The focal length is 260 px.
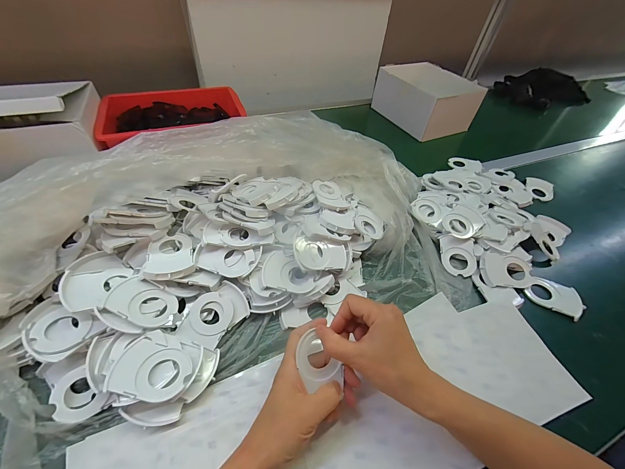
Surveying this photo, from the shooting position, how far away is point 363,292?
0.389 m

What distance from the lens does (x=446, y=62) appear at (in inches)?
40.44

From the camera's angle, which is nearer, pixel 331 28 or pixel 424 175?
pixel 424 175

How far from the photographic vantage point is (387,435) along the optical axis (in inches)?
11.06

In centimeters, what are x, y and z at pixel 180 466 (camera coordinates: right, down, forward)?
(-13.0, 22.7, 25.8)

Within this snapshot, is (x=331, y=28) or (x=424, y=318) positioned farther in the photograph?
(x=331, y=28)

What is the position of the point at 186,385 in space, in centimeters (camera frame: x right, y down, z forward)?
(-13.5, 16.1, 28.1)

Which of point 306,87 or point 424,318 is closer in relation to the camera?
point 424,318

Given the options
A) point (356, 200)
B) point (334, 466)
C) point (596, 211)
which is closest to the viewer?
point (334, 466)

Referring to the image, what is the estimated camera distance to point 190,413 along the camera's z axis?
11.26 inches

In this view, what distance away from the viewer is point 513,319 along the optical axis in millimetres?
380

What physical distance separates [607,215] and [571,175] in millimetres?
152

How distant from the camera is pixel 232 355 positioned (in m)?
0.331

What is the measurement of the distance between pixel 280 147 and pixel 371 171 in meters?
0.237

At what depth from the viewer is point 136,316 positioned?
0.308 meters

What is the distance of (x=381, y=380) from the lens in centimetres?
24.6

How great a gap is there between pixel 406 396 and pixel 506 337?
0.718ft

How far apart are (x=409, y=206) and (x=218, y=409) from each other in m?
0.426

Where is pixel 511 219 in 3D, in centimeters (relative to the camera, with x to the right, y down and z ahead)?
(36.3, -2.7, 48.0)

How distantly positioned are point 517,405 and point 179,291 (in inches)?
17.37

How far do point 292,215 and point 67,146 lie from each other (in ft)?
1.487

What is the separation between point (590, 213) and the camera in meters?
0.590

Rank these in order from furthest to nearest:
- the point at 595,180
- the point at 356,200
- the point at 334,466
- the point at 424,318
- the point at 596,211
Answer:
the point at 595,180 → the point at 596,211 → the point at 356,200 → the point at 424,318 → the point at 334,466
